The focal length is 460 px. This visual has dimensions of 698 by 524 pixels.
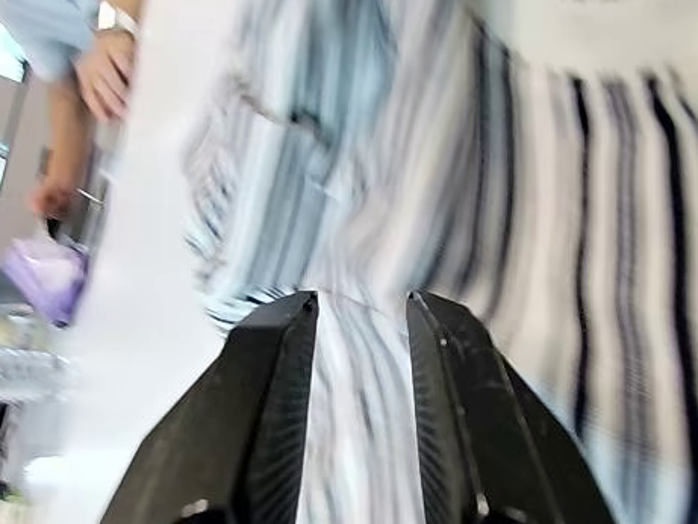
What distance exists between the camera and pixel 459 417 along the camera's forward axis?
60mm

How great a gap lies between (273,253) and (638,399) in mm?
148

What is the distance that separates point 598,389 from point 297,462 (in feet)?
0.222

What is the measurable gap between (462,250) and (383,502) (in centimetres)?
8.2

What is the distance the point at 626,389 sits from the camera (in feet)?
0.307

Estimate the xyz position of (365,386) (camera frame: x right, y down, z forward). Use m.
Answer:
(0.006, 0.042, 0.153)

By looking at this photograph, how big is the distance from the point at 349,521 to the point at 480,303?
0.086 m

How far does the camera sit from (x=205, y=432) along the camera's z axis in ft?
0.198

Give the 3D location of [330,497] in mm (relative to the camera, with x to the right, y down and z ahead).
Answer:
(-6, 82, 156)

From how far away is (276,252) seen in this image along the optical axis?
202 mm

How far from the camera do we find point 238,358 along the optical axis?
71 millimetres

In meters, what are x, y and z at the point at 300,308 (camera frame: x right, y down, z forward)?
(-0.009, 0.009, 0.087)

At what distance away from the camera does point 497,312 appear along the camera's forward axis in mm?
117

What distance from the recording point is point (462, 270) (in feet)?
0.420

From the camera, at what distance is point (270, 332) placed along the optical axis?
0.076 meters

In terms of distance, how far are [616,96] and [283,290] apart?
0.468 ft

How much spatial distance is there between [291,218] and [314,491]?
0.108m

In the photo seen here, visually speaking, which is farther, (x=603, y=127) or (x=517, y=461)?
(x=603, y=127)

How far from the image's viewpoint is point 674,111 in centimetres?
10.4
